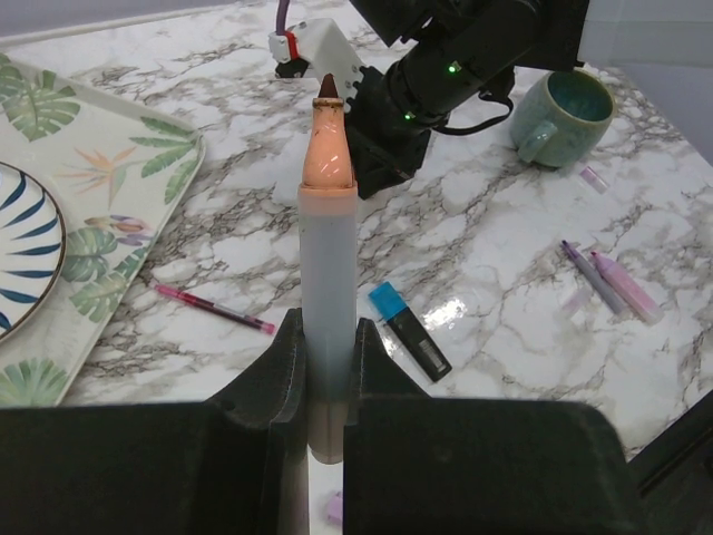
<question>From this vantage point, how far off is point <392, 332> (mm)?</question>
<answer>427 mm</answer>
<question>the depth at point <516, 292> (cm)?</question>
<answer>47.4 cm</answer>
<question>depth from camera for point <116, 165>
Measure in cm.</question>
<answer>44.2 cm</answer>
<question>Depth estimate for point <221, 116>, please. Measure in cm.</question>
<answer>50.0 cm</answer>
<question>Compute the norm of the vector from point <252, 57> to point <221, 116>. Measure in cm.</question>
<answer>10.7 cm</answer>
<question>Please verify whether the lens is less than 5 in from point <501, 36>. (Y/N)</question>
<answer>N</answer>
